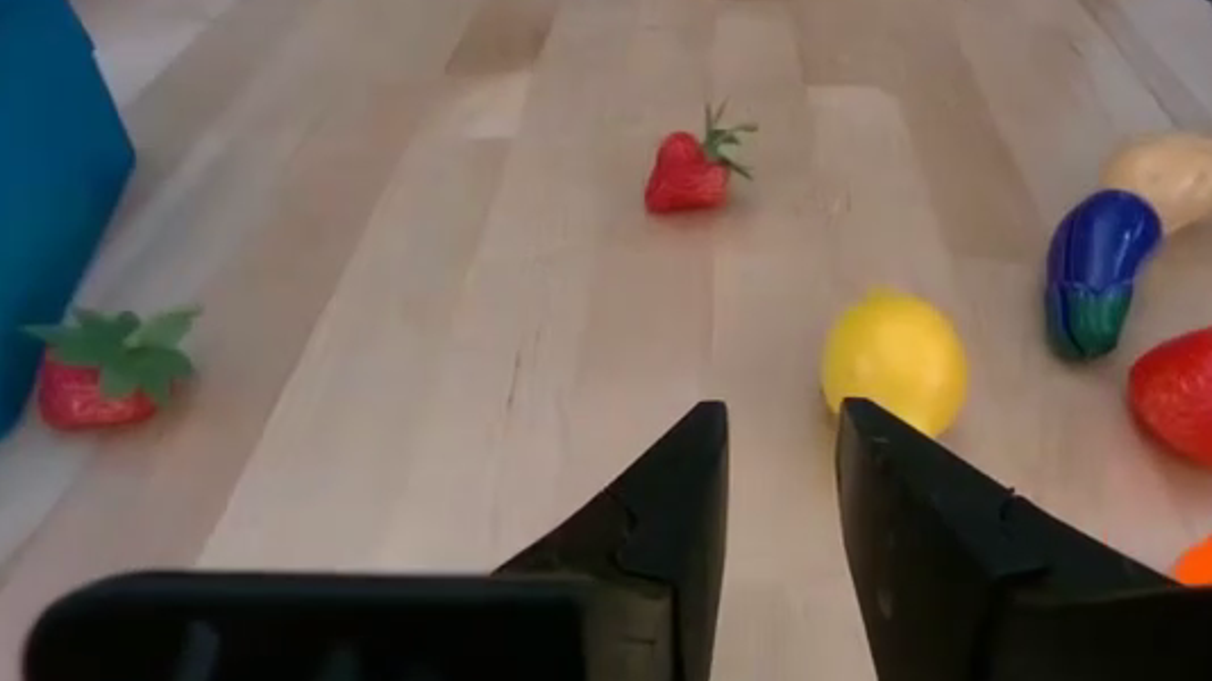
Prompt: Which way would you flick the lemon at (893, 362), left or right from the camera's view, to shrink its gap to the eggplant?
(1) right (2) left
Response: 1

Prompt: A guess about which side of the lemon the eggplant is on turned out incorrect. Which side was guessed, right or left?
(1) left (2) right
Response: 1

